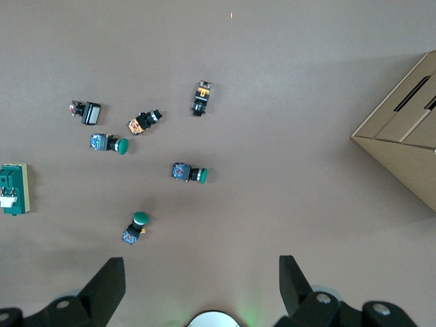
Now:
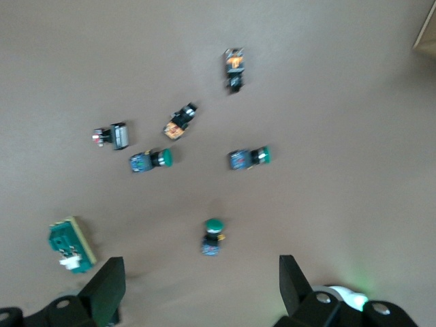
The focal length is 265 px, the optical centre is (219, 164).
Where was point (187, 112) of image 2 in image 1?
[152, 116]
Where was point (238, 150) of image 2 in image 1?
[182, 163]
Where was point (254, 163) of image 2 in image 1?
[190, 178]
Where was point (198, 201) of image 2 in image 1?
[135, 192]
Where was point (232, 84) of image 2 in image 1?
[196, 108]
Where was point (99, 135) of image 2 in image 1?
[74, 107]
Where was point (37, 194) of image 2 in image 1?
[4, 134]
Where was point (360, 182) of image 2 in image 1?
[276, 230]
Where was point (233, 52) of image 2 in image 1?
[203, 84]
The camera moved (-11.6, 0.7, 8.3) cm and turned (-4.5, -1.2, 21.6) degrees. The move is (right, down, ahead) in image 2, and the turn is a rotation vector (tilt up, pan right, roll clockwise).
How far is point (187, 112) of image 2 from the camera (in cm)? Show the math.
Match in image 1: (152, 116)
Lens distortion: small
Without the rotation = (152, 116) rotated by (4.5, 1.2, -21.6) degrees = (140, 122)
Parallax in x = 140 - 187 = -47 px
Pixels from centre = 140 - 219 = -79 px
Depth = (focal length * move right - pixels from centre * move ahead) / parallax = (265 * (-11.6) - (-79) * 8.3) / (-47) = (-3074 - (-655.7)) / (-47) = -2418.3 / (-47) = 51.5 cm
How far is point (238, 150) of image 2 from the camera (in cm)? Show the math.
Match in image 1: (182, 163)
Lens distortion: small
Without the rotation = (182, 163) rotated by (4.5, 1.2, -21.6) degrees = (186, 155)
Parallax in x = 186 - 238 = -52 px
Pixels from centre = 186 - 219 = -33 px
Depth = (focal length * move right - pixels from centre * move ahead) / parallax = (265 * (-11.6) - (-33) * 8.3) / (-52) = (-3074 - (-273.9)) / (-52) = -2800.1 / (-52) = 53.8 cm
